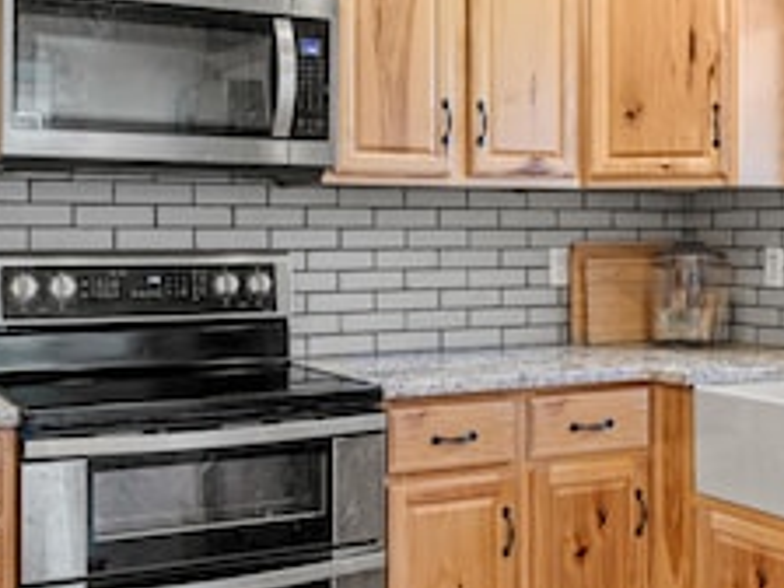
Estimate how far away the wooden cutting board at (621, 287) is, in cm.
395.1
